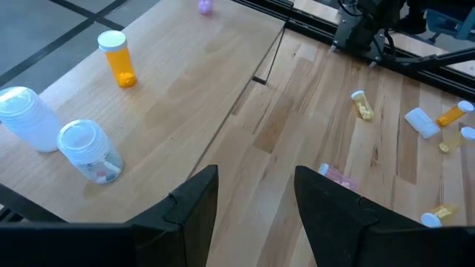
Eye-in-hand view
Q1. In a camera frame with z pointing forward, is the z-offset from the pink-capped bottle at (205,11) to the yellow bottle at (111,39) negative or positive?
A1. negative

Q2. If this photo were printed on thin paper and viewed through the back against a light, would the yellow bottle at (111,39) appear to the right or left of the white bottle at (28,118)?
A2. left

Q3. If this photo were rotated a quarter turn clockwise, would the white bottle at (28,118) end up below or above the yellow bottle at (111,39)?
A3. above

